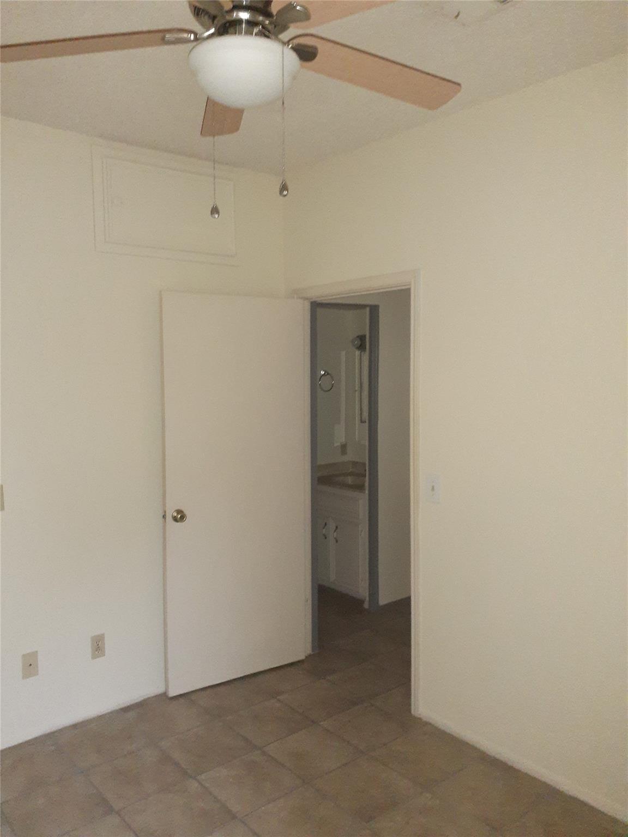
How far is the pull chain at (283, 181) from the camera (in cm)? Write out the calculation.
Endpoints: (283, 43), (283, 198)
True size ≈ 34.8 cm
Apparent size = 198 − 43 = 155 px
Focal length ≈ 650 px
Distance = focal length × true size / apparent size = 650 × 34.8 / 155 = 145.9 cm
